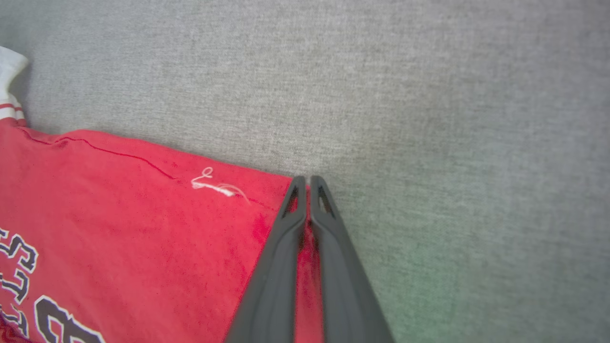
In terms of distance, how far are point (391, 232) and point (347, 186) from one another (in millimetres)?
28

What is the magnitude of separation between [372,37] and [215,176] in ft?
0.348

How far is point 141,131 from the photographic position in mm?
145

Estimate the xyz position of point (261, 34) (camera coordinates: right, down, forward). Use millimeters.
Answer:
(-24, -76, 130)

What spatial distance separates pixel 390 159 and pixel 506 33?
7.7cm

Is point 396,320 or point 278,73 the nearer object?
point 396,320

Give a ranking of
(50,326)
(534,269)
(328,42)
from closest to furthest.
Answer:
1. (534,269)
2. (328,42)
3. (50,326)

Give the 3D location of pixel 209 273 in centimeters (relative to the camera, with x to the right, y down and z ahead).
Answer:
(-4.9, 5.4, 12.0)

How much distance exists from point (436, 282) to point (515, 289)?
1.20 inches

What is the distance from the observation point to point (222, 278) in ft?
0.385

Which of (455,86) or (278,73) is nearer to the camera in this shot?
(455,86)

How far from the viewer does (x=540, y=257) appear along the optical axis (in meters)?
0.090

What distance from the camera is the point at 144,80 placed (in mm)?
150

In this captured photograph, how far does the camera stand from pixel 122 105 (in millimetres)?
152

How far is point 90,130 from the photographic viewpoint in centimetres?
14.6

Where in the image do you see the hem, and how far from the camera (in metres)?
[259,186], 0.115 metres

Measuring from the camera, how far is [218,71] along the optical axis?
135mm

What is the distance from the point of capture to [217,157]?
5.08 inches
